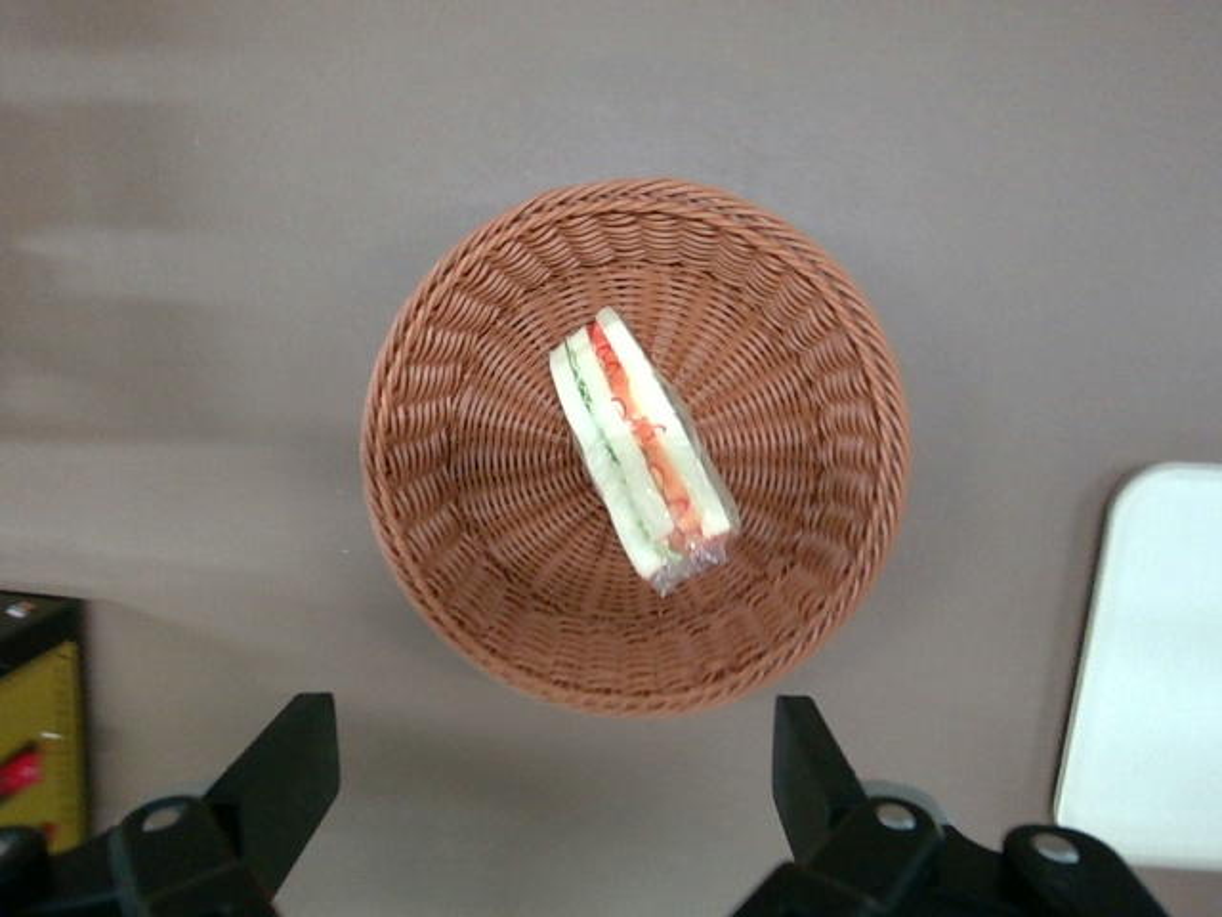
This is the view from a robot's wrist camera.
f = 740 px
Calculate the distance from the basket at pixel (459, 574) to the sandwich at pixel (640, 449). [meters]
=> 0.152
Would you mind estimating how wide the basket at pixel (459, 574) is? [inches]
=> 11.4
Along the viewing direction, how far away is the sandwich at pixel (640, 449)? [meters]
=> 0.351
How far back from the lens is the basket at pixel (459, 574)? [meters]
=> 0.436
